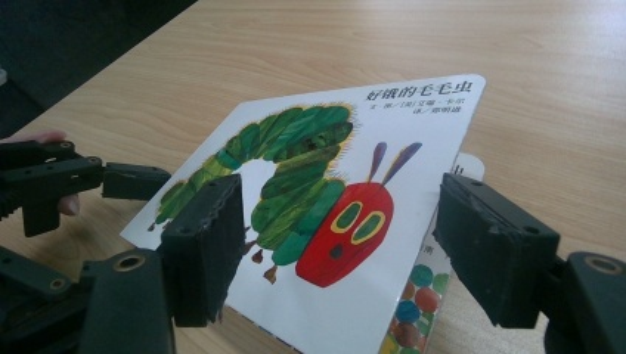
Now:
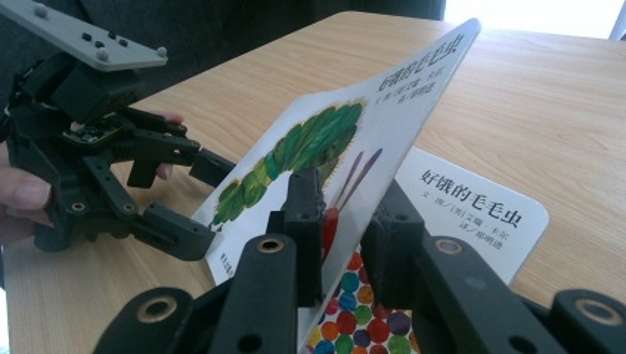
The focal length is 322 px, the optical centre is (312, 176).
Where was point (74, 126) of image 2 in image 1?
out of view
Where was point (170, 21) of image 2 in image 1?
[59, 18]
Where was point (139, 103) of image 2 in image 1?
[39, 119]
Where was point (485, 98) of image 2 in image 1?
[414, 23]
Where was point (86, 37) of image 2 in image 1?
moved
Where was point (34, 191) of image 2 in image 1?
out of view
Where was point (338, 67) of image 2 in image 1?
[256, 25]
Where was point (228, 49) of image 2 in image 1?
[139, 37]
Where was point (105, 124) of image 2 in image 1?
out of view
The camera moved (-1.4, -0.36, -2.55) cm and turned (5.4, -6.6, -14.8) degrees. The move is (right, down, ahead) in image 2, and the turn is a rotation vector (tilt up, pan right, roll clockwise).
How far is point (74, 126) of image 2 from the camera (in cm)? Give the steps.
Match in image 1: out of view, so can't triangulate
Depth by eye ~ 18.5 cm
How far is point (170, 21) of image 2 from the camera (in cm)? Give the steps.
Match in image 1: (59, 18)
Lens distortion: small
With the camera's turn undone = (59, 18) rotated by (-5.4, 6.6, 14.8) degrees = (162, 16)
Parallax in x = 162 - 170 = -8 px, too small to triangulate
Depth by eye ~ 100.7 cm
